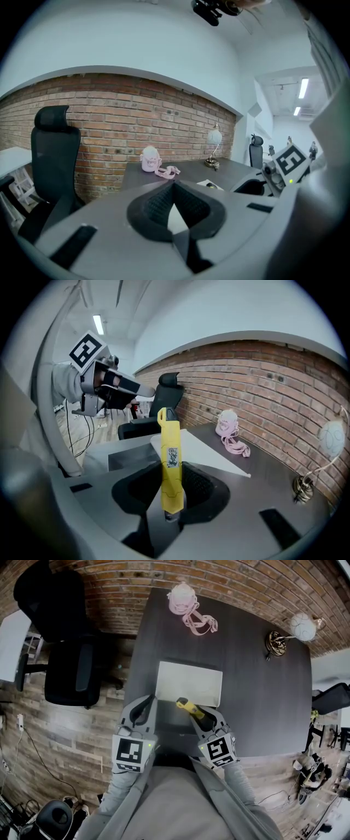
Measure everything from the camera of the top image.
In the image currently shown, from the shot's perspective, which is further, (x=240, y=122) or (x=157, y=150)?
(x=240, y=122)

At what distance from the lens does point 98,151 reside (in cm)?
48.0

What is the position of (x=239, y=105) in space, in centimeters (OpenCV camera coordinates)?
(92.1, -48.9, 94.2)

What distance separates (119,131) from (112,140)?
9.0cm

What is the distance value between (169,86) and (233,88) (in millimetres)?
867

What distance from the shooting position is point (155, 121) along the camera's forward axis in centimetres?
64.1

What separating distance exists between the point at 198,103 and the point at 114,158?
0.92 metres

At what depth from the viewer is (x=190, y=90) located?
0.66 m

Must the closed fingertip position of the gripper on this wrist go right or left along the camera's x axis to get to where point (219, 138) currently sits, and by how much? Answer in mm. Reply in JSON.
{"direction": "right", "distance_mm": 367}

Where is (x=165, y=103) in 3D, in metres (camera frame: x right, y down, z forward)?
(-0.078, -0.304, 0.658)

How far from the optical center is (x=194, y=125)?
80.7 cm

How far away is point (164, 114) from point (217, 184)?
0.64 metres

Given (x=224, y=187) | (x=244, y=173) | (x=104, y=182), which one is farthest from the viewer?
(x=244, y=173)

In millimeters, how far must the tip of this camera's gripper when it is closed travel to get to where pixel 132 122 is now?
590

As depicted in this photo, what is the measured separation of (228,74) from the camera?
789 millimetres

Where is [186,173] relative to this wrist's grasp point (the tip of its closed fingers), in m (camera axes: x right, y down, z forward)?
(0.072, 0.183, 0.437)

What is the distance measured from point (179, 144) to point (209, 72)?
0.80 meters

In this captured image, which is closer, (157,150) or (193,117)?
(157,150)

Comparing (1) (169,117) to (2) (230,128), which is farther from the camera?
(2) (230,128)

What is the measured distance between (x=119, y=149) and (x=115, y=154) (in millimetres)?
55

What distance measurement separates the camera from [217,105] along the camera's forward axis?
3.039ft

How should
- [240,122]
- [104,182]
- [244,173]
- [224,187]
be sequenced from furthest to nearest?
[240,122] → [244,173] → [104,182] → [224,187]

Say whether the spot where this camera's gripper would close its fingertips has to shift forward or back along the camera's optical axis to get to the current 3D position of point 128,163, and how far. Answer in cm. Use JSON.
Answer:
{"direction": "forward", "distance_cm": 45.2}

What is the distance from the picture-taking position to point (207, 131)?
0.89 metres

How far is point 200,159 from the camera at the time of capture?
2.935 ft

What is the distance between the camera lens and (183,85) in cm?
60.2

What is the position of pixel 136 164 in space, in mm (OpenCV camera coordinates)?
(-290, 187, 578)
